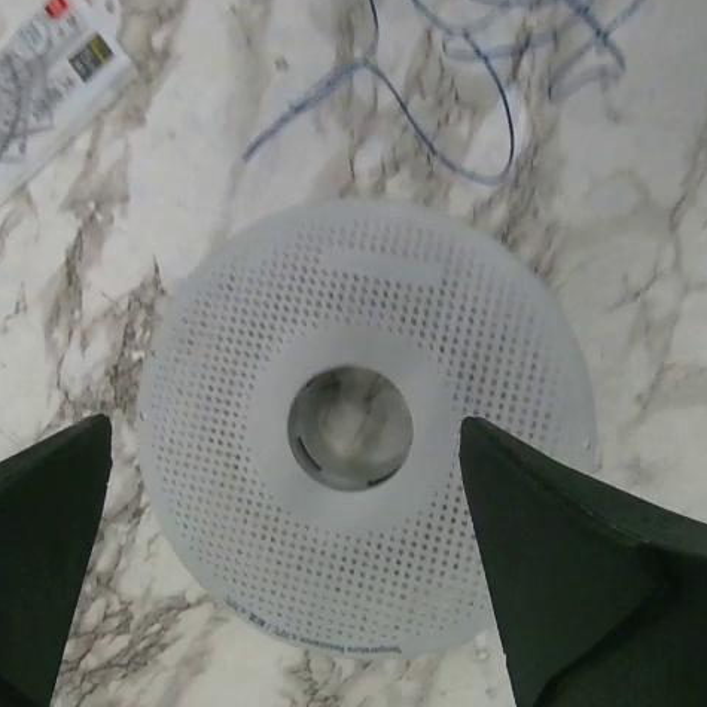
Operator: Which would be the incorrect pick if the instruction was 'take the one on the right in this view', the perforated disc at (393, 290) or the packaged protractor?
Robot: the packaged protractor
Operator: If a pointer landed on the packaged protractor when it was meant for the perforated disc, which direction would correct it, left or right?
Robot: right
Operator: If you crop this photo a little at a time from the top edge, which of the packaged protractor or the perforated disc gets cut off first?
Robot: the packaged protractor
